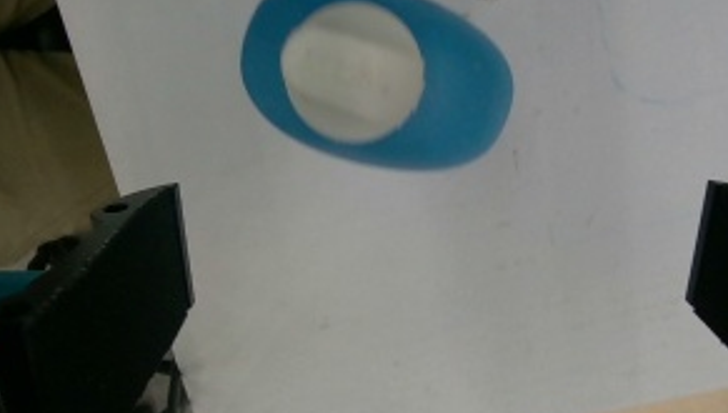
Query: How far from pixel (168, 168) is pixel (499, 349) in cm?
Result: 23.6 centimetres
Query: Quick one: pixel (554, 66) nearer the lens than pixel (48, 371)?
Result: Nope
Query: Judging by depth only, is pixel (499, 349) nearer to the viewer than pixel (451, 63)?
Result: Nope
